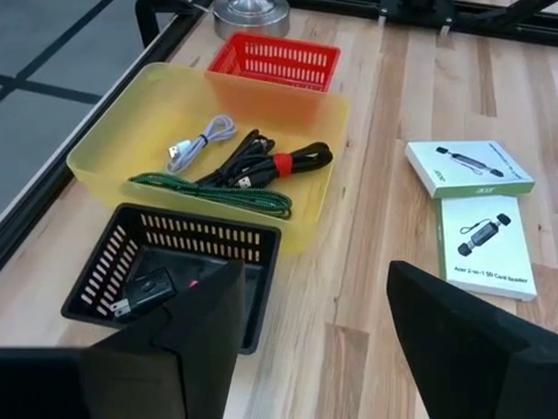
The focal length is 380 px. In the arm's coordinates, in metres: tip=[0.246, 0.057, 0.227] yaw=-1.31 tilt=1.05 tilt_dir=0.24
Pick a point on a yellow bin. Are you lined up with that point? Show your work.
Yellow bin: at (108, 144)
Spot straight below the gripper: below the image
Gap right in the image: about -0.199 m
Gap up in the image: about 0.266 m
Image right, in the arm's axes = (cos(yaw), sin(yaw)) = (cos(-1.31), sin(-1.31)) = (0.258, -0.966)
Image up, in the arm's axes = (-sin(yaw), cos(yaw)) = (0.966, 0.258)
Move = gap right * image right + gap up * image up = -0.199 * (0.258, -0.966) + 0.266 * (0.966, 0.258) = (0.206, 0.261) m
Target = tip + move = (0.246, 0.057) + (0.206, 0.261) = (0.452, 0.318) m
Length of the move = sqrt(0.206^2 + 0.261^2) = 0.333 m
Lined up (within 0.02 m)? 0.333 >= 0.02, so no
